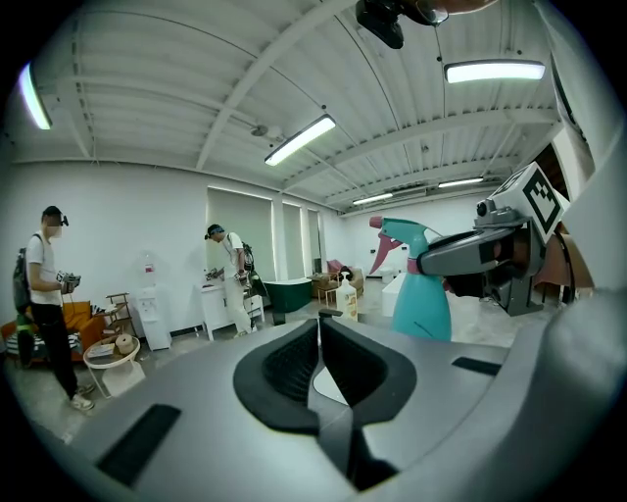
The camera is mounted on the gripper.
Q1. Depth-wise, point column 199, row 217 or point column 443, row 223: which comes first?
A. point column 199, row 217
B. point column 443, row 223
A1. A. point column 199, row 217

Q2. Report the depth value at point column 277, row 235.
A. 5 feet
B. 11 feet
A2. B. 11 feet

Q3. checking depth order, point column 275, row 250 or point column 324, row 236 nearer the camera?
A. point column 324, row 236
B. point column 275, row 250
A3. B. point column 275, row 250

